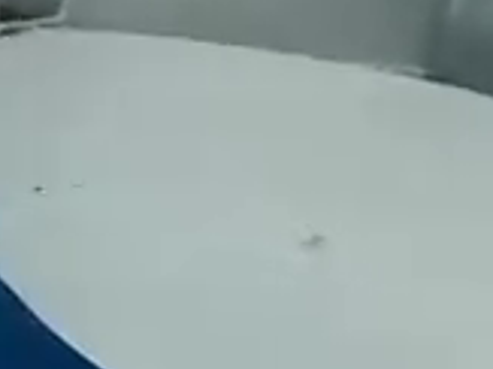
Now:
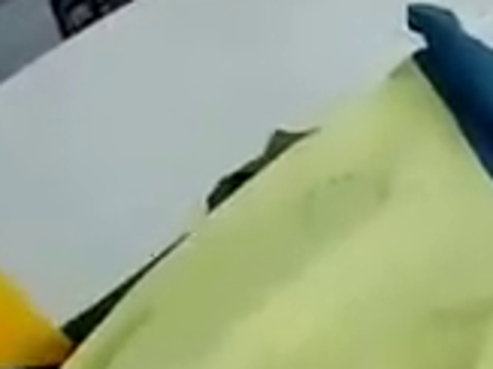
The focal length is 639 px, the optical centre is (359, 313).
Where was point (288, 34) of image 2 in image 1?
out of view
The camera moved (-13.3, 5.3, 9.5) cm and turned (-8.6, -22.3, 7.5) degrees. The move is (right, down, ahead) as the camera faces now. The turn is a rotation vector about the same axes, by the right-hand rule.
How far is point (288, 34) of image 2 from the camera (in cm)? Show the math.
Match in image 1: out of view, so can't triangulate
Estimated depth ~ 44.8 cm
